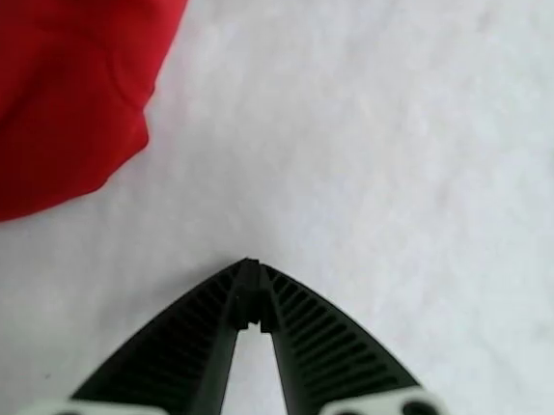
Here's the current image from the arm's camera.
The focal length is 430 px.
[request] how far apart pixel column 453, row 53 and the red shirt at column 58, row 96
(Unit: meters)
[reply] Approximately 0.097 m.
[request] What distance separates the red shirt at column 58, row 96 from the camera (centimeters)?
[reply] Approximately 9.2 cm.
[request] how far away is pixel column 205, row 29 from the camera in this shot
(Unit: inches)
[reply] Approximately 4.6 in.
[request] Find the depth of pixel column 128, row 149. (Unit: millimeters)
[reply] Approximately 112 mm.
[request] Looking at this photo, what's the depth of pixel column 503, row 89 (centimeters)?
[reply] Approximately 11.7 cm.
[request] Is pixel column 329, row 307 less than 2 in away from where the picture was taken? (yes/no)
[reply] No.
